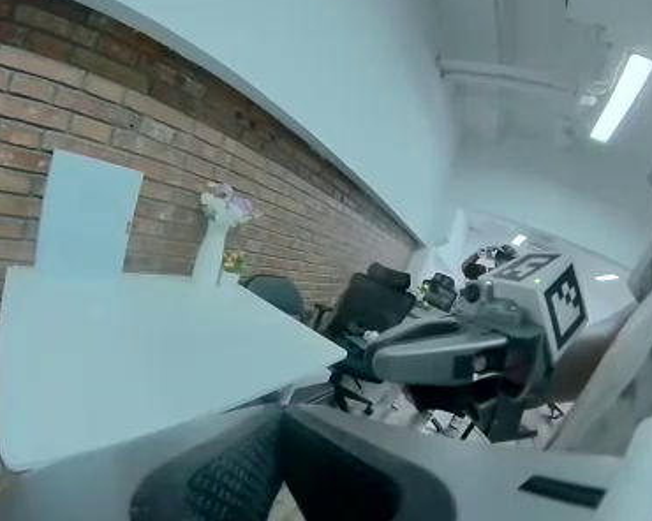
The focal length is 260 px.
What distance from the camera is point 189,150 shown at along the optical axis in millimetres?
773

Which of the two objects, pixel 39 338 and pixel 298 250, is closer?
pixel 39 338

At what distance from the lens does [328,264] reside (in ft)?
5.89

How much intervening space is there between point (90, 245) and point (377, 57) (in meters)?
1.57

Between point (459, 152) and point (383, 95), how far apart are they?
2683 millimetres

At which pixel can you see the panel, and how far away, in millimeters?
[90, 222], 532 millimeters

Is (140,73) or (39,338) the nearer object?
(39,338)

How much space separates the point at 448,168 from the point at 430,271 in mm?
1450

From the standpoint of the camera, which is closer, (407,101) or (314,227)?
(314,227)

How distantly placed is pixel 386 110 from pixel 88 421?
1.83 m

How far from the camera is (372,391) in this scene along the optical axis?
2.11 m

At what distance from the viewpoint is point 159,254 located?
0.80 metres

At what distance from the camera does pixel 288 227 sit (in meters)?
1.33

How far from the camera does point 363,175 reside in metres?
1.50

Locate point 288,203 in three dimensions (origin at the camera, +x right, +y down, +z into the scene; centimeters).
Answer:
(-17.9, -27.9, 126.7)

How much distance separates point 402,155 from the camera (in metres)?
1.92

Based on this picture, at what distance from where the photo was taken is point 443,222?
3.63 meters

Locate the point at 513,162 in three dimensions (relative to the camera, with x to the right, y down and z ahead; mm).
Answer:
(2497, -1282, 3167)
